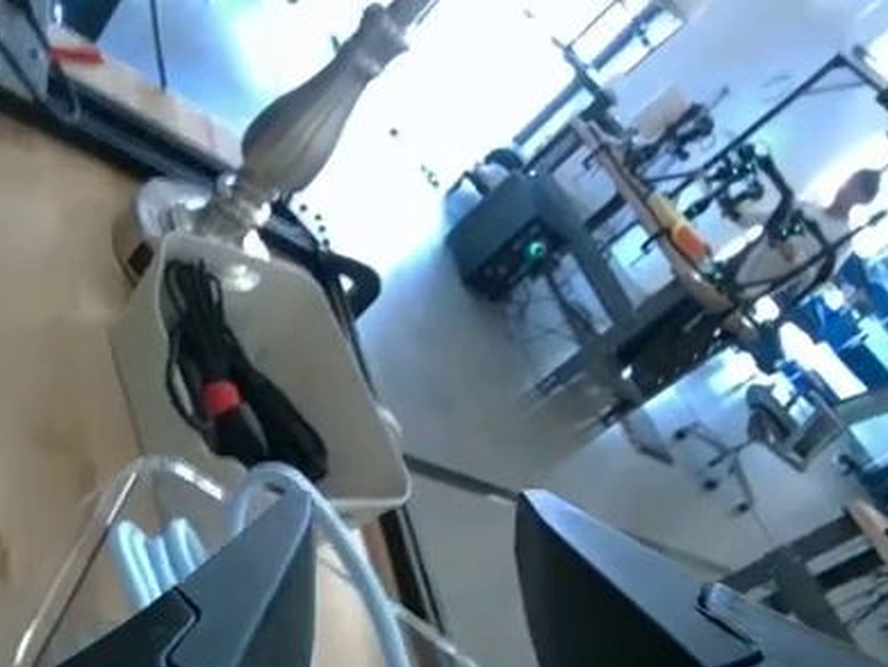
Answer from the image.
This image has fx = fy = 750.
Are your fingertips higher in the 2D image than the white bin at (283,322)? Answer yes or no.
No.
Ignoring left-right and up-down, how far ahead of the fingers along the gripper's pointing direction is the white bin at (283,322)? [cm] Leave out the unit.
43.1
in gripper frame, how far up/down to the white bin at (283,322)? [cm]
down by 7.8
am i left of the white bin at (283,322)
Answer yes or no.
No.
